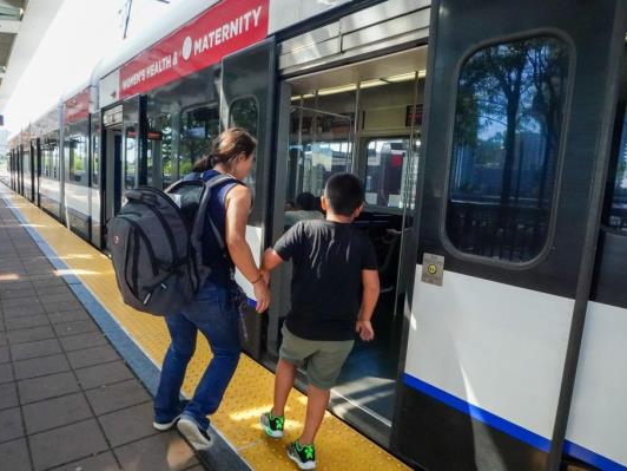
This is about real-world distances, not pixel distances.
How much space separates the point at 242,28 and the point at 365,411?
2644 millimetres

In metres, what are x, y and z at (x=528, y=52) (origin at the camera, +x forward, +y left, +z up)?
(1.60, -0.78, 0.66)

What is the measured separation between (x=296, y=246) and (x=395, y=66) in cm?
126

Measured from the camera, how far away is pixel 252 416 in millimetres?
2509

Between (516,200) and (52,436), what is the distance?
2.48 m

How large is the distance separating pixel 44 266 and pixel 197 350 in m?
3.89

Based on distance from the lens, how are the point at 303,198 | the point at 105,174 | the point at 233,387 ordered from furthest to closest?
the point at 105,174 > the point at 303,198 > the point at 233,387

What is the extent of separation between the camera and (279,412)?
2.24m

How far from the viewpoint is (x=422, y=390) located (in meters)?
1.96

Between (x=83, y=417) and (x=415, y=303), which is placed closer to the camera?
(x=415, y=303)

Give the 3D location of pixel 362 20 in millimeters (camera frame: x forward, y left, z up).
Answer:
(2169, -240, 1056)

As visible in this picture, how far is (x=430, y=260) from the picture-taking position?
74.5 inches

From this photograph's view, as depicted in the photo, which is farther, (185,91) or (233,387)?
(185,91)

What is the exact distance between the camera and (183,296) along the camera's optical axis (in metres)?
1.98

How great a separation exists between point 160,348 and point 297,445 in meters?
1.71

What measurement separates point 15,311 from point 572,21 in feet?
15.6

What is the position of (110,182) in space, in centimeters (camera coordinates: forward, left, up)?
(649, 302, 79)

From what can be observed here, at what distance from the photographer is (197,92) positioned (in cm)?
375

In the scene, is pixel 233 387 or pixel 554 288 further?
pixel 233 387

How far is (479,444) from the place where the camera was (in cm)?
177

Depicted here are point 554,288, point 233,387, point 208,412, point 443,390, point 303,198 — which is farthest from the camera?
point 303,198

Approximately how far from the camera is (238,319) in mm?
2202

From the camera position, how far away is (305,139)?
4956mm
